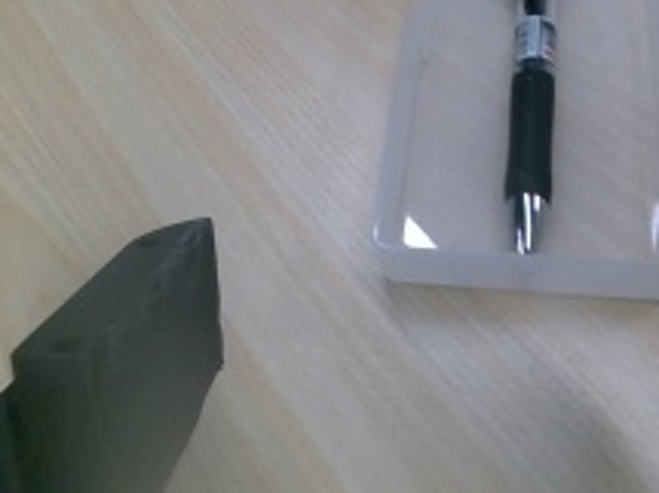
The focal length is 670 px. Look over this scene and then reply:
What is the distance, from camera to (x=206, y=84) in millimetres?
207

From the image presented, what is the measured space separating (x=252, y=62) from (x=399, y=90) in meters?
0.049

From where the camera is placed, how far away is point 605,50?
0.599ft

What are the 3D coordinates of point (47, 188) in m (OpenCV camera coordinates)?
(-0.080, -0.017, 0.200)

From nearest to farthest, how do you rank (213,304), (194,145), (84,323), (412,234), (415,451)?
(84,323), (213,304), (415,451), (412,234), (194,145)

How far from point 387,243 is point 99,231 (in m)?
0.080

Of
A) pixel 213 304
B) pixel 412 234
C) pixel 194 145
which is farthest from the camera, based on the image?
pixel 194 145

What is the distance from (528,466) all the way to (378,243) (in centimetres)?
6.0

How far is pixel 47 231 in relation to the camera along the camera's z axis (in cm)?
19.2

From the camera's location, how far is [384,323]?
159 mm

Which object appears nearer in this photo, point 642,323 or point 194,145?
point 642,323

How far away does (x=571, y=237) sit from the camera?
158 millimetres

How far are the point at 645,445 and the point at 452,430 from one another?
0.040 m

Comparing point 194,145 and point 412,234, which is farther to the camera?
point 194,145

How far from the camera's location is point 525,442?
139 mm

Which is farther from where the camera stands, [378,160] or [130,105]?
[130,105]

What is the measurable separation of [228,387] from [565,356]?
7.7 cm

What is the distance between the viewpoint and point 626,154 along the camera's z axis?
0.543 feet

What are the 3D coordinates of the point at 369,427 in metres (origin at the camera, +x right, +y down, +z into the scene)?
(0.009, 0.040, 0.148)

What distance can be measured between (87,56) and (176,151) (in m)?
0.056

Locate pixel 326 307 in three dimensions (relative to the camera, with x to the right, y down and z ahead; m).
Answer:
(0.000, 0.015, 0.163)

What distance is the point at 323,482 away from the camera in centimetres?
14.5

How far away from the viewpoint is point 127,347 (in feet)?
0.237
